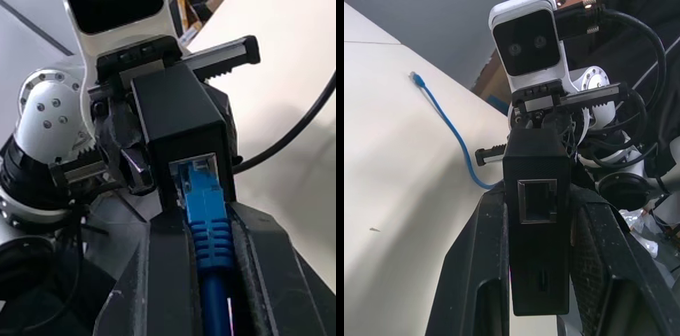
Q1. From the spot at pixel <135, 37>, how far is the spot at pixel <283, 186>?
A) 3.3 inches B) 6.7 inches
A1. B

Q2. From the spot at pixel <283, 247>, how far is the spot at pixel <172, 34>?
A) 5.6 inches B) 8.5 inches
A2. A

Q3. From the spot at pixel <210, 218>, how far is the spot at pixel <199, 147>?
A) 1.5 inches B) 0.7 inches
A3. A

Q4. Which one is less deep in the scene, the spot at pixel <210, 218> or the spot at pixel <135, 37>?
A) the spot at pixel <135, 37> B) the spot at pixel <210, 218>
A4. B

